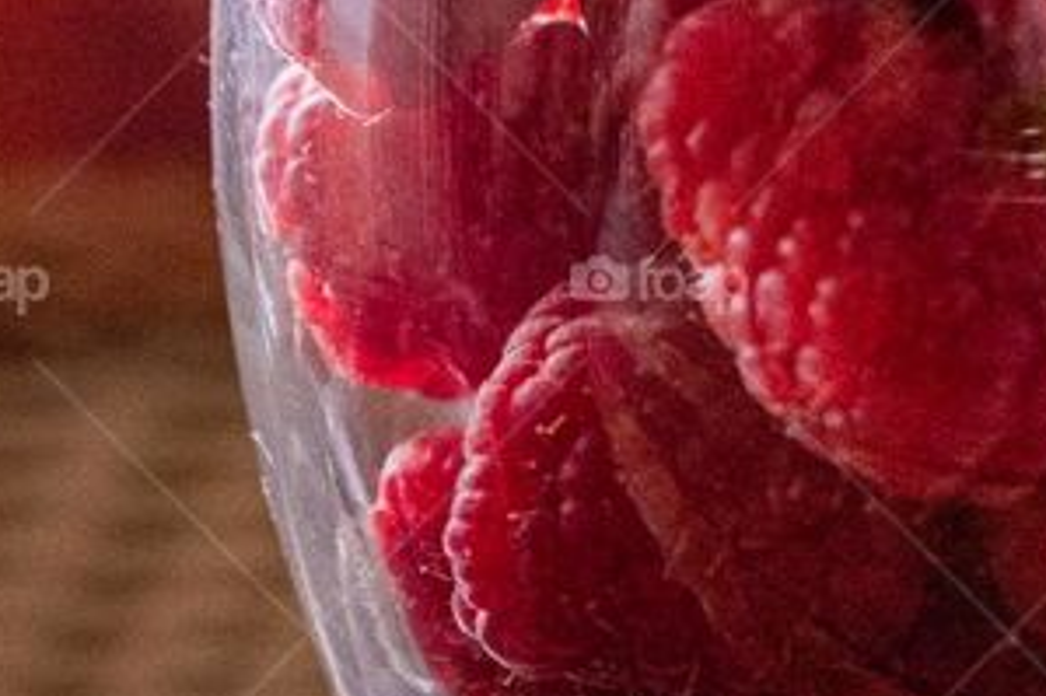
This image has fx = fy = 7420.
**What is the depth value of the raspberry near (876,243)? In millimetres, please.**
357 millimetres.

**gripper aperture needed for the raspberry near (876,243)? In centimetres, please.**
1.8 centimetres.

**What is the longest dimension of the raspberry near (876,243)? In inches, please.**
1.1 inches.

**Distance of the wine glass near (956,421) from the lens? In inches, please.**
14.1 inches.

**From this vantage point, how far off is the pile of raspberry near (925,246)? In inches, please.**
14.1 inches.

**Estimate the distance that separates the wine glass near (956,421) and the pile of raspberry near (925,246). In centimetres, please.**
0.9 centimetres.

